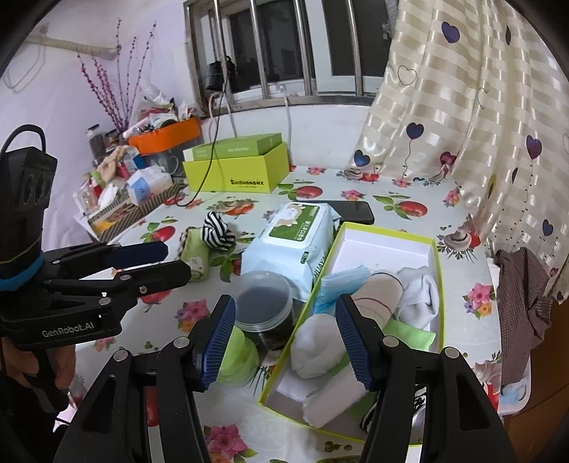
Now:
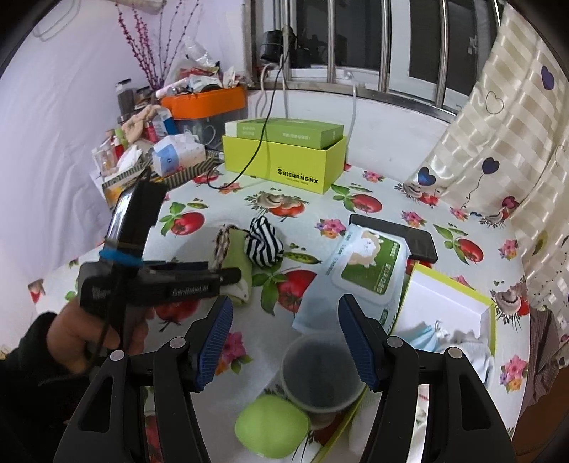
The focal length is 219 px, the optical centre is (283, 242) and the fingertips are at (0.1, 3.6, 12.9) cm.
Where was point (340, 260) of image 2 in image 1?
[269, 226]
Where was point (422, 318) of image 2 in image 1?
[361, 263]
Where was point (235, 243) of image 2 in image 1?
[197, 236]
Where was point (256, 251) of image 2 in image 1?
[208, 234]
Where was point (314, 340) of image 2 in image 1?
[254, 286]
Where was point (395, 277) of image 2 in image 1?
[315, 229]
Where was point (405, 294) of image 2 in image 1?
[337, 247]
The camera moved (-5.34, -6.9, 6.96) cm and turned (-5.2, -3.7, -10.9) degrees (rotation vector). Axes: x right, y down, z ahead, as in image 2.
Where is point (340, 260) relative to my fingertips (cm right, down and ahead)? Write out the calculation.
Same point in image 1: (269, 226)
Lens distortion: small
Without the rotation = (269, 226) rotated by (5.2, 3.7, 10.9) degrees = (288, 205)
Shift in y = 205 - 260 = -55 px
Pixels from centre = 205 - 242 = -37 px
Depth = (focal length · move down - pixels from centre · move ahead) / shift = (219 · (-6.9) - (-37) · 6.96) / (-55) = (-1511.1 - (-257.52)) / (-55) = -1253.58 / (-55) = 22.8 cm
Right of the camera ≈ 6.0 cm
Down from the camera ≈ 2.0 cm
Offset = (right, down, depth) - fingertips = (6.0, 2.0, 22.8) - (0.1, 3.6, 12.9) = (5.9, -1.6, 9.9) cm
Would the fingertips close on that exact spot? no
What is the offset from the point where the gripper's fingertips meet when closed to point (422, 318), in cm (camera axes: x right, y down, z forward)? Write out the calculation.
Same point in image 1: (361, 263)
Lens distortion: too large to triangulate
Depth ≈ 22.9 cm
Right of the camera ≈ 17.9 cm
Down from the camera ≈ 9.8 cm
Offset = (right, down, depth) - fingertips = (17.9, 9.8, 22.9) - (0.1, 3.6, 12.9) = (17.8, 6.2, 10.0) cm
Would the fingertips close on that exact spot? no
